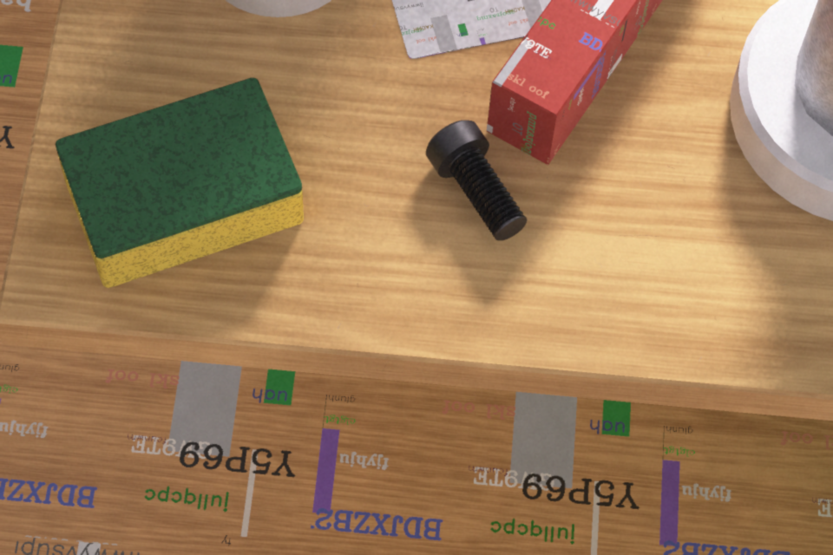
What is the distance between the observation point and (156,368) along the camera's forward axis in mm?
1762

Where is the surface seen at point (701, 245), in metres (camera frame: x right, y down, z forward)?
(0.148, -0.016, 1.031)

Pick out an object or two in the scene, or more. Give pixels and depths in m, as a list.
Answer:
- bolt [475,176]: 1.020 m

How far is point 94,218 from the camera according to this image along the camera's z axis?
0.984 meters

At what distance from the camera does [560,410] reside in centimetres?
175.4

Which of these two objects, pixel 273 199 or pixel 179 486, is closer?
pixel 273 199

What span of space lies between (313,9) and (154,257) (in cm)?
18.0

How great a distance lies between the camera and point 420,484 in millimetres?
1720

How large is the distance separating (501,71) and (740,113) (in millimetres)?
130

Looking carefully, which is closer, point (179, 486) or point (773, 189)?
point (773, 189)

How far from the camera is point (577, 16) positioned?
3.383 feet

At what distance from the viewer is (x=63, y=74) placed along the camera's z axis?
3.502ft

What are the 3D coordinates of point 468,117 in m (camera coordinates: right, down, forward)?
(0.028, -0.085, 1.062)

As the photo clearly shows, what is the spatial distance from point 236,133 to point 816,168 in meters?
0.295

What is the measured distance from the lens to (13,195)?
1835 millimetres

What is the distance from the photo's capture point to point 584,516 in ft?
5.613

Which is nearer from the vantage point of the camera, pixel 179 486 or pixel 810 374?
pixel 810 374

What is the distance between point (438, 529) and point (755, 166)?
73.0 cm
